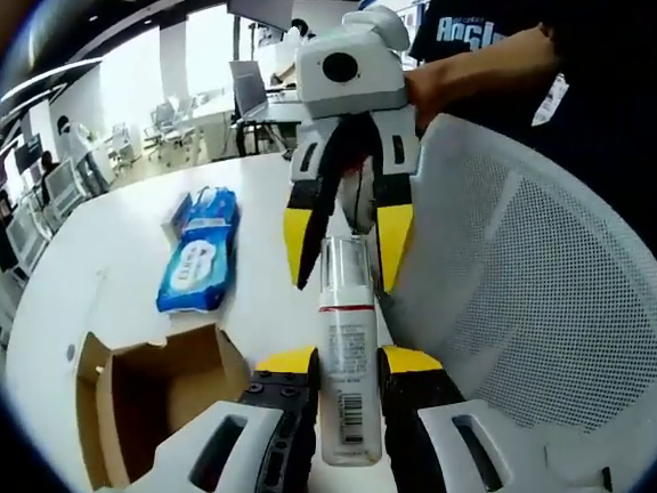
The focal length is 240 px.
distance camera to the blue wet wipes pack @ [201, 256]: 359 mm
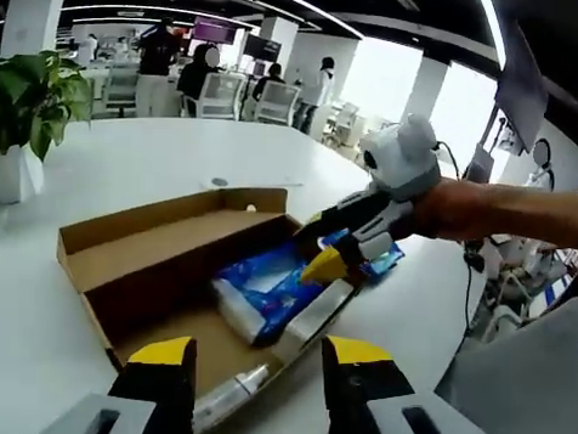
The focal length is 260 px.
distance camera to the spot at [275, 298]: 287 mm
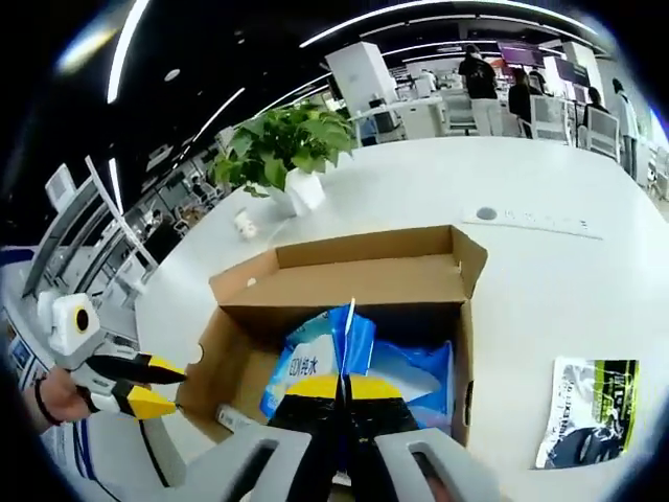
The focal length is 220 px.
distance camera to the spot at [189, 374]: 199 mm
